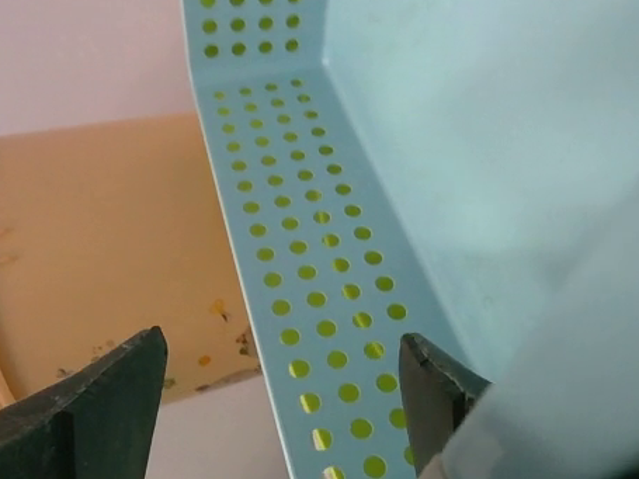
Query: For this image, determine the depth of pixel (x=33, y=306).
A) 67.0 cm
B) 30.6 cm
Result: B)
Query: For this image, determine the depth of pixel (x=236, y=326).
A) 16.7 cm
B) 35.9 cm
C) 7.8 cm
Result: B)
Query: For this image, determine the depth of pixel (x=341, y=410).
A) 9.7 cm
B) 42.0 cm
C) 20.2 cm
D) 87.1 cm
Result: C)
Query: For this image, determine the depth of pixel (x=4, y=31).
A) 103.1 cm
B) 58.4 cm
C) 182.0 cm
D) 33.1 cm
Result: B)
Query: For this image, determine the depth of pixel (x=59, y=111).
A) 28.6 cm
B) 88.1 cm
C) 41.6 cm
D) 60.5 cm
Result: D)
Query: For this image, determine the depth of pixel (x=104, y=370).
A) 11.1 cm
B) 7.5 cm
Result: A)
